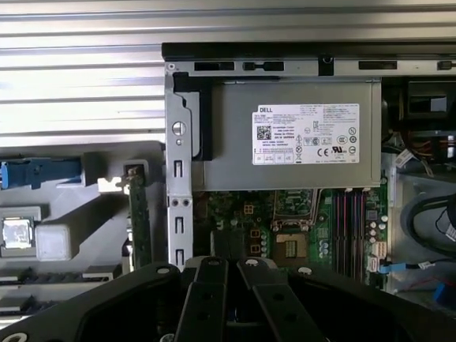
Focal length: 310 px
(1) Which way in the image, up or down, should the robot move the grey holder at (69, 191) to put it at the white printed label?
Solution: up
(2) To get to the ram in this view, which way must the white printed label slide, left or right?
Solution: left
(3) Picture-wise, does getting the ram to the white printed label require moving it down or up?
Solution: up
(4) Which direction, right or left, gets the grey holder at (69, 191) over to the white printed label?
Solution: right
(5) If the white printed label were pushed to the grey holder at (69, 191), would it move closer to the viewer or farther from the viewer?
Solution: farther
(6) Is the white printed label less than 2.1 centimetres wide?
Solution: no
